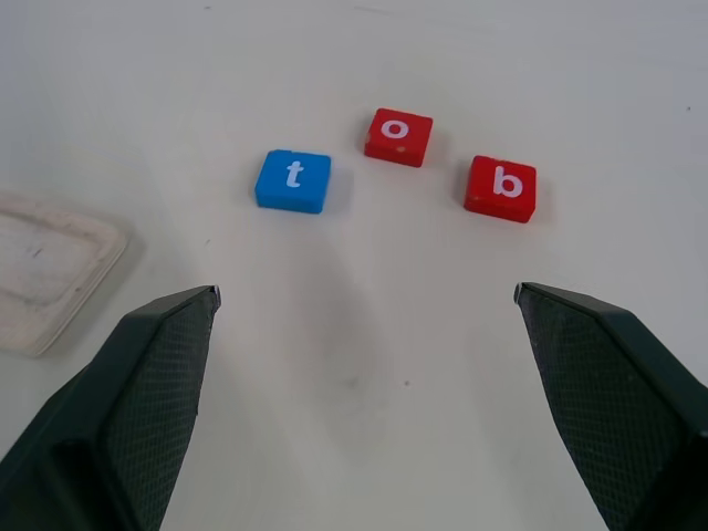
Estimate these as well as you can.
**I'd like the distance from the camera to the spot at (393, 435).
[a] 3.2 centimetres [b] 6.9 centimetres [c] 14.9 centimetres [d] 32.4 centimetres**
[c]

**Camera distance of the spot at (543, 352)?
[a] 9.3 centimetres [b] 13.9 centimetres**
[a]

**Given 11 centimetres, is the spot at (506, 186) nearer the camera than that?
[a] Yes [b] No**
[b]

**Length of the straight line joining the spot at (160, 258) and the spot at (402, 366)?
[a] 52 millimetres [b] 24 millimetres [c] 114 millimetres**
[c]

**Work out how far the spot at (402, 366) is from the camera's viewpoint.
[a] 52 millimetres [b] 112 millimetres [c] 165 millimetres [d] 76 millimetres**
[c]

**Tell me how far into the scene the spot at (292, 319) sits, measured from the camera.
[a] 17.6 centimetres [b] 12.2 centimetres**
[a]

